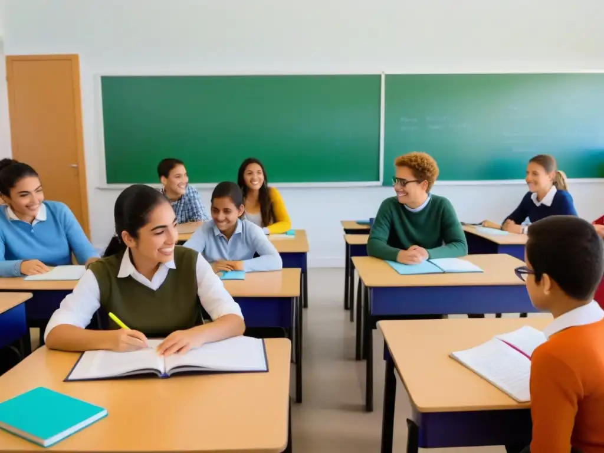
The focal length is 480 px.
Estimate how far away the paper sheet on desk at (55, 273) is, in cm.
222.9
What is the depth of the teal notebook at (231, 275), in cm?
220.7
